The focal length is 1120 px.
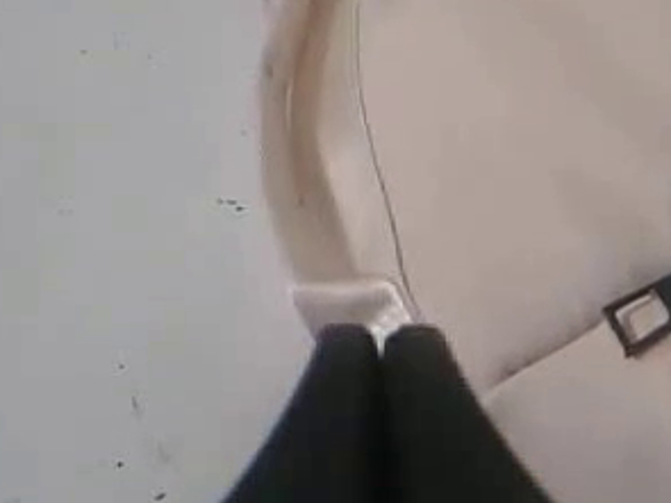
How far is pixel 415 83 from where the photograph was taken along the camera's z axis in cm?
27.3

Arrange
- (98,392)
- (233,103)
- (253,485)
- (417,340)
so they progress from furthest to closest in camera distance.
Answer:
(233,103) → (98,392) → (417,340) → (253,485)

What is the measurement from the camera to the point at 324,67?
31.3 centimetres

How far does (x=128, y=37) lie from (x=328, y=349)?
29.2 cm

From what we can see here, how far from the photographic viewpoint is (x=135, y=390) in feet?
0.937

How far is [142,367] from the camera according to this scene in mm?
290

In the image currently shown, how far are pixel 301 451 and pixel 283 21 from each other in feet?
0.802

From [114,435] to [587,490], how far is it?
118mm

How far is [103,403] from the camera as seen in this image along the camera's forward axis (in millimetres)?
284

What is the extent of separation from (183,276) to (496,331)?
0.356 feet

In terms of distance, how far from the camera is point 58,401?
0.286m

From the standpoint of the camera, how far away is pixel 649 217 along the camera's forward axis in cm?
21.5

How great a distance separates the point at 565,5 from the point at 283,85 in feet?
0.296

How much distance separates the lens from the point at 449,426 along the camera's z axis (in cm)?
9.6

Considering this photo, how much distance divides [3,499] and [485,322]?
0.120 m

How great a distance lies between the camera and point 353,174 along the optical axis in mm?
278

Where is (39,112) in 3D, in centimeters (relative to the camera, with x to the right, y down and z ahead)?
(-9.5, -4.5, 36.0)

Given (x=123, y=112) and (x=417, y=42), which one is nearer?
(x=417, y=42)

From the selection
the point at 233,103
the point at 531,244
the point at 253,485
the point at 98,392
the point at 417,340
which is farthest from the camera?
the point at 233,103

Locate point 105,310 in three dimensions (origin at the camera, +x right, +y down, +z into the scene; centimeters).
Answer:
(-6.1, 1.5, 30.4)

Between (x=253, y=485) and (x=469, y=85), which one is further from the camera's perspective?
(x=469, y=85)

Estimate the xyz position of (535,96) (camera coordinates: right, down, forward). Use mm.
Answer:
(44, -34, 244)

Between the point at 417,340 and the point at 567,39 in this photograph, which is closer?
the point at 417,340
